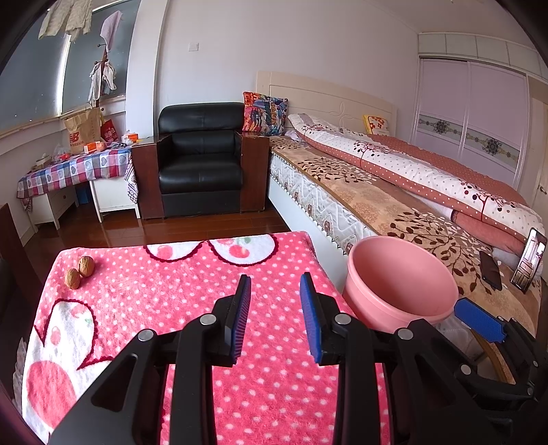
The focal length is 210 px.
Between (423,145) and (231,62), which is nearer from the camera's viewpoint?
(231,62)

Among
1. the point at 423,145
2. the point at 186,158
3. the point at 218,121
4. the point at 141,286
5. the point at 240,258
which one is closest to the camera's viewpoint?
the point at 141,286

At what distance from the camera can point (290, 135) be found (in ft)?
5.404

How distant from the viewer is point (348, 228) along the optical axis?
675 mm

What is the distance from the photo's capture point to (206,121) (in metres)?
1.523

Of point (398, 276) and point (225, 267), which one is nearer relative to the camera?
point (225, 267)

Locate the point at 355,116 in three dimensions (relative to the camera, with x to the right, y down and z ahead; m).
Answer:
(0.860, -1.168, 1.937)

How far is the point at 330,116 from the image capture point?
186.2 centimetres

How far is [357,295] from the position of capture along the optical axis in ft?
0.938

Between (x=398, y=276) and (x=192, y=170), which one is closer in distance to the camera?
(x=398, y=276)

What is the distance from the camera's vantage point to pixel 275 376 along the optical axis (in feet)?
0.613

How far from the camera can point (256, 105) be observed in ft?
5.010

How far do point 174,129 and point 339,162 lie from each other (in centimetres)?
133.6

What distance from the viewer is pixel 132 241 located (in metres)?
1.116

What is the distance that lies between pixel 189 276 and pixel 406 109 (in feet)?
10.257

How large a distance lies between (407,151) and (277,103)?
1.198 m

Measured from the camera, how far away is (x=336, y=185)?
741 millimetres

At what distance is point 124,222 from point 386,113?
2.884 m

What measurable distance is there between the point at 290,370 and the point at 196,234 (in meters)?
1.164

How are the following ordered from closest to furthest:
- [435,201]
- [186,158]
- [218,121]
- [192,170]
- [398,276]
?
[398,276] < [435,201] < [192,170] < [186,158] < [218,121]

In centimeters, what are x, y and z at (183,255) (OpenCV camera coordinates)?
(-15.6, 5.1, 33.2)

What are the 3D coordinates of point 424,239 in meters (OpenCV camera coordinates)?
(0.377, 0.034, 0.433)

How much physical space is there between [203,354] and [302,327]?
0.700ft
